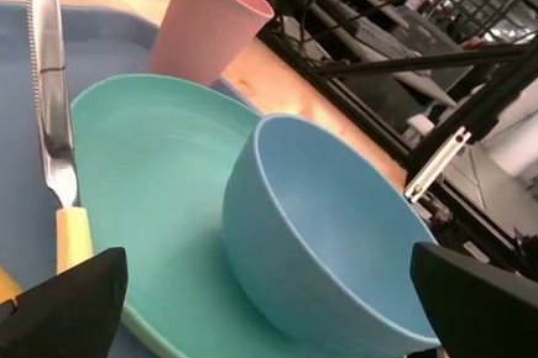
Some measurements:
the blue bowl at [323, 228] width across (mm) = 120
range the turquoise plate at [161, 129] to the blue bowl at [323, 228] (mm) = 141
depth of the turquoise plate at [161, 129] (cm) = 30.3
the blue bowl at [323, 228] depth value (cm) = 28.9
